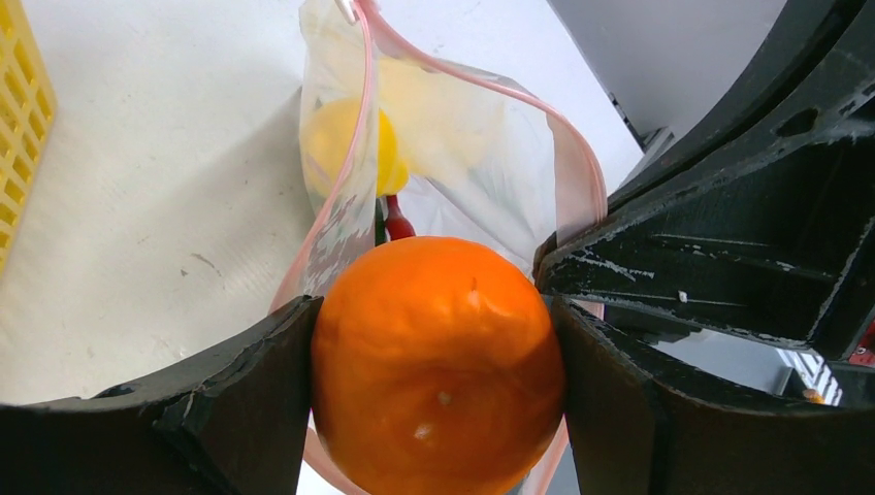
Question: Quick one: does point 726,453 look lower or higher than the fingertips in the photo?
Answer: lower

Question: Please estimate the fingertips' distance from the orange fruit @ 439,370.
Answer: about 4.1 cm

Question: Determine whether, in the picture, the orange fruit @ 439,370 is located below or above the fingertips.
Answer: below

